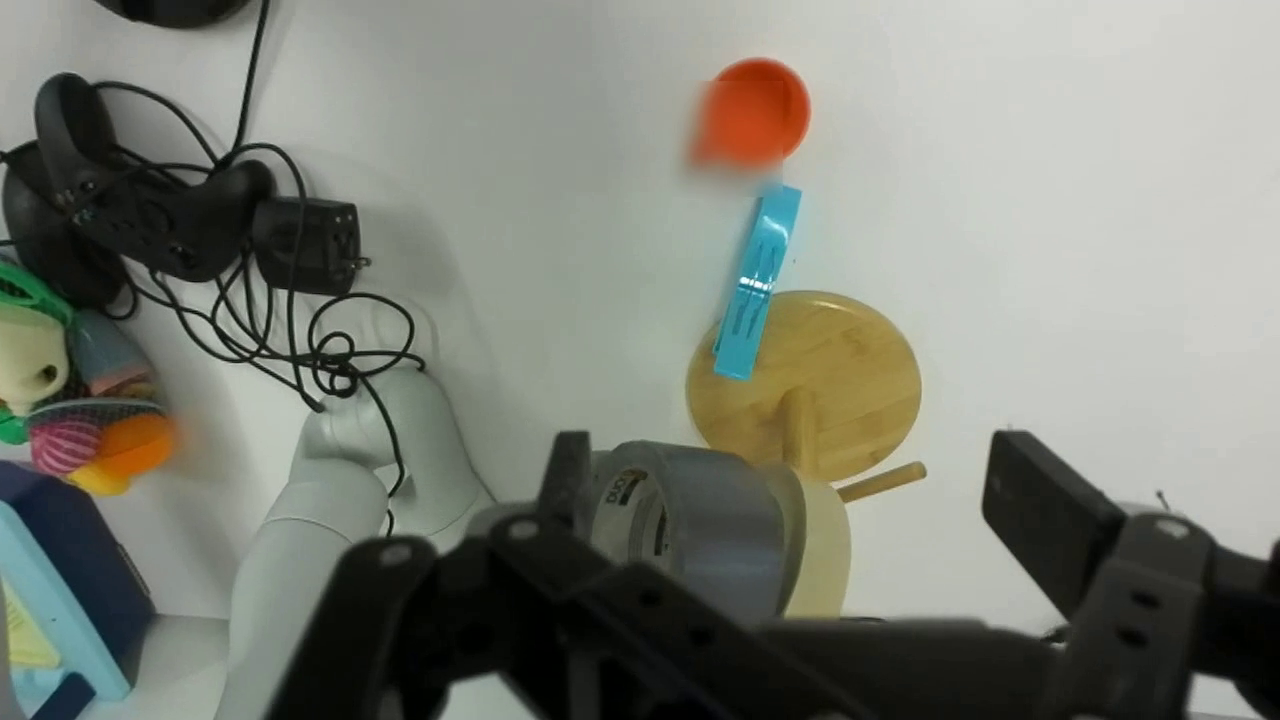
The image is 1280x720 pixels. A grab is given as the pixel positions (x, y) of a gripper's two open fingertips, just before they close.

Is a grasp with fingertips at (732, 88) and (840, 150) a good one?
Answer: No

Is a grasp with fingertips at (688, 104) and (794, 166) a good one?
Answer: Yes

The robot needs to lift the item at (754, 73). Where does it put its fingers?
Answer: [[687, 105], [825, 118]]

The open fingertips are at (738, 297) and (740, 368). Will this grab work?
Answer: No

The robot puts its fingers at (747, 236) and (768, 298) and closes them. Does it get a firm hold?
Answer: No

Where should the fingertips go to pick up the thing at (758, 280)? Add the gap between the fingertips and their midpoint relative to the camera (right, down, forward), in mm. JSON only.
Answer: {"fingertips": [[724, 258], [792, 278]], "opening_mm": 45, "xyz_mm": [73, -59, 463]}

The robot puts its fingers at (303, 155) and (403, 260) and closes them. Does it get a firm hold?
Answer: No

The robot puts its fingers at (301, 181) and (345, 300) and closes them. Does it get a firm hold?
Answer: Yes

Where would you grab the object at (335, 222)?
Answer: [[265, 186], [361, 290]]

